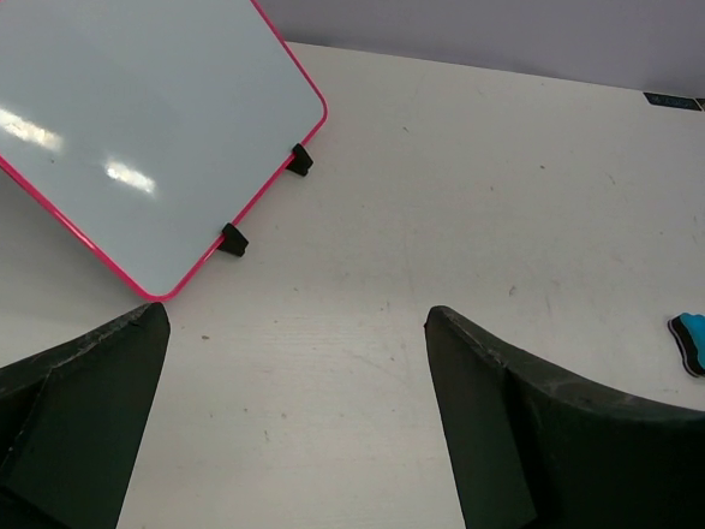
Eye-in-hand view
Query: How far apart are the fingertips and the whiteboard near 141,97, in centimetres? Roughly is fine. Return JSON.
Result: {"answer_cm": 39}
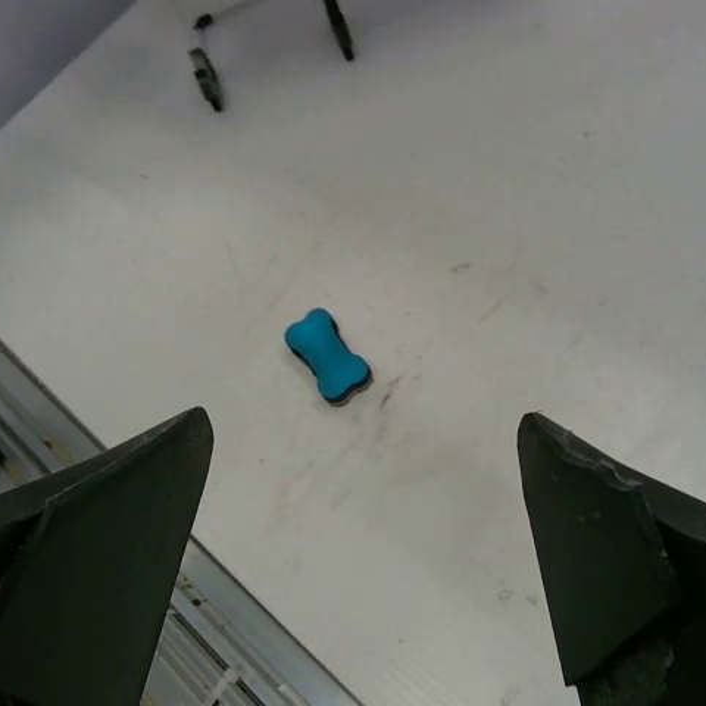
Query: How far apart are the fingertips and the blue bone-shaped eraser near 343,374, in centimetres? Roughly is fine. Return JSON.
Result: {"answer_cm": 26}
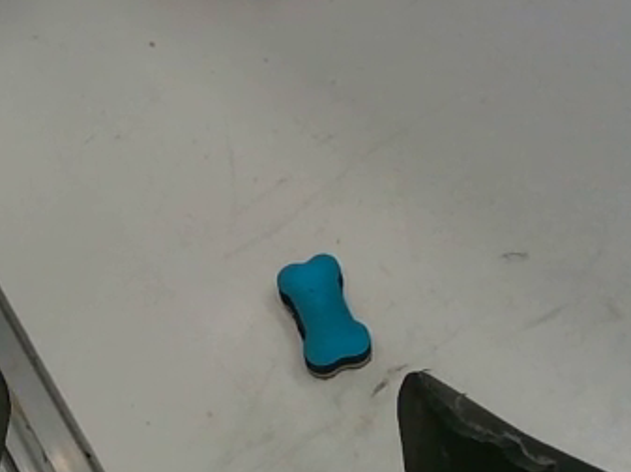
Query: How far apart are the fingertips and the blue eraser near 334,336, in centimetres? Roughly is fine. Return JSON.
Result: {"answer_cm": 28}
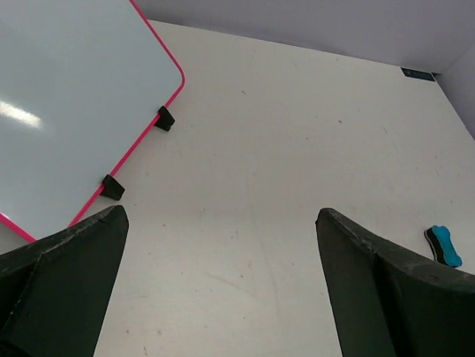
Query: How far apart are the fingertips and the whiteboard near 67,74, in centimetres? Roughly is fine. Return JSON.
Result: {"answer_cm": 36}
